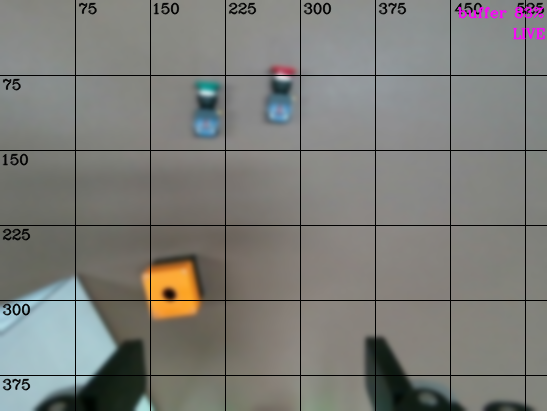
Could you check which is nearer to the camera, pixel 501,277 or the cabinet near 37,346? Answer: cabinet near 37,346
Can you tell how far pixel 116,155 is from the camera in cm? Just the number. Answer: 59.7
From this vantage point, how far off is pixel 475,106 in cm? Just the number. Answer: 56.6
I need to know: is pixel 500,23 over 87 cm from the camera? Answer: no
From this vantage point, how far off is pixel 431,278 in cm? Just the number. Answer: 63.3
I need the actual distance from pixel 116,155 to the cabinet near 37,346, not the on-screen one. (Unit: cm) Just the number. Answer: 29.2
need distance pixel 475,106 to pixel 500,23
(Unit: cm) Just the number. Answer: 11.8
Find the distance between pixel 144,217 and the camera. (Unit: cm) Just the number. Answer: 61.9
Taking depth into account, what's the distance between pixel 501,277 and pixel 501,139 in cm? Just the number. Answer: 23.6
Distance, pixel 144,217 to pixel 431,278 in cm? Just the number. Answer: 49.3
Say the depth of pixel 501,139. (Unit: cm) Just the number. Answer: 57.6
